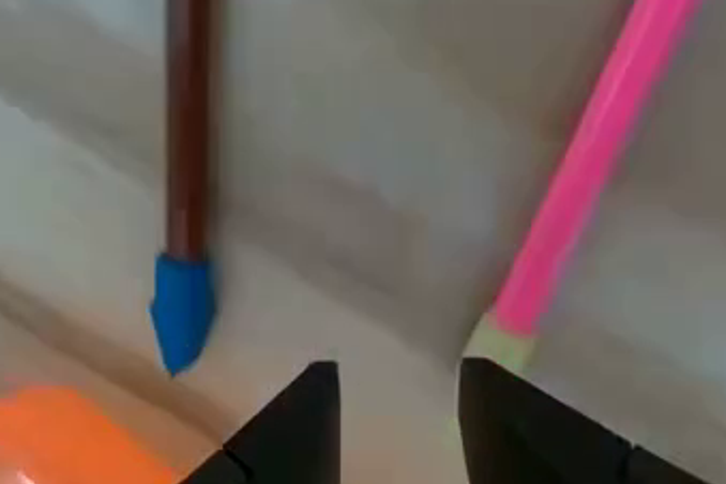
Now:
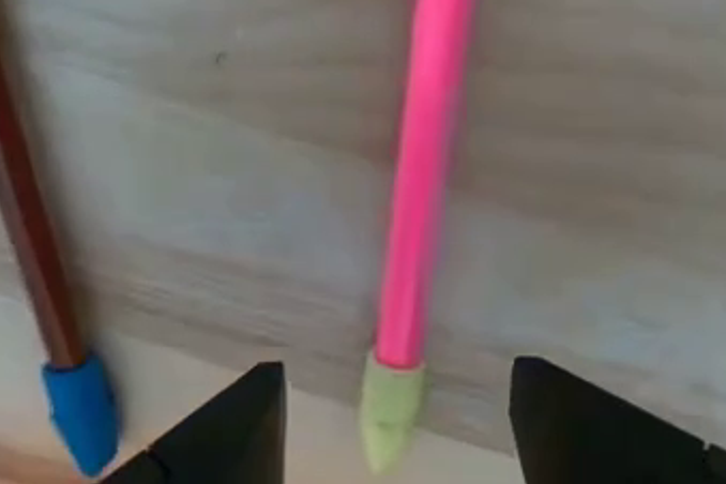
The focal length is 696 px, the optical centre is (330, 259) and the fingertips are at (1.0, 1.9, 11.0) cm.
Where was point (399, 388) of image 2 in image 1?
[510, 353]
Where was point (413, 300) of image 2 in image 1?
[547, 271]
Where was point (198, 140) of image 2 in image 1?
[376, 68]
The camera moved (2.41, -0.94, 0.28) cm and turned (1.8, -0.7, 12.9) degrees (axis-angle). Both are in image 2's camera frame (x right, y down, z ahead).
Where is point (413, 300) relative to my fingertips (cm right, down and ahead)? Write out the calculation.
Match in image 1: (547, 271)
Lens distortion: small
Corrected for the turn = (547, 271) rotated by (-1.8, 0.7, -12.9) degrees = (556, 243)
Parallax in x = 556 - 413 = 143 px
Pixels from centre = 556 - 330 = 226 px
Depth = (focal length * move right - pixels from centre * move ahead) / parallax = (696 * 2.41 - 226 * 0.28) / 143 = (1677.36 - 63.28) / 143 = 1614.08 / 143 = 11.3 cm
Right of the camera = (x - centre x) * depth / focal length = (413 - 330) * 11.3 / 696 = 1.3 cm
Down from the camera = (y - centre y) * depth / focal length = (300 - 259) * 11.3 / 696 = 0.7 cm
Offset = (right, down, depth) - fingertips = (1.3, 0.7, 11.3) - (1.0, 1.9, 11.0) = (0.3, -1.2, 0.3) cm
If I closed now, would that point be between the fingertips? maybe
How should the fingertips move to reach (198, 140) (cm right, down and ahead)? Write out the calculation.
Match in image 1: (376, 68)
Lens distortion: small
Corrected for the turn = (376, 68) rotated by (-1.8, 0.7, -12.9) degrees = (343, 85)
Parallax in x = 343 - 198 = 145 px
Pixels from centre = 343 - 330 = 13 px
Depth = (focal length * move right - pixels from centre * move ahead) / parallax = (696 * 2.41 - 13 * 0.28) / 145 = (1677.36 - 3.64) / 145 = 1673.72 / 145 = 11.5 cm
Right of the camera = (x - centre x) * depth / focal length = (198 - 330) * 11.5 / 696 = -2.2 cm
Down from the camera = (y - centre y) * depth / focal length = (140 - 259) * 11.5 / 696 = -2.0 cm
Offset = (right, down, depth) - fingertips = (-2.2, -2.0, 11.5) - (1.0, 1.9, 11.0) = (-3.2, -3.9, 0.5) cm
If I closed now, would that point be between the fingertips? no
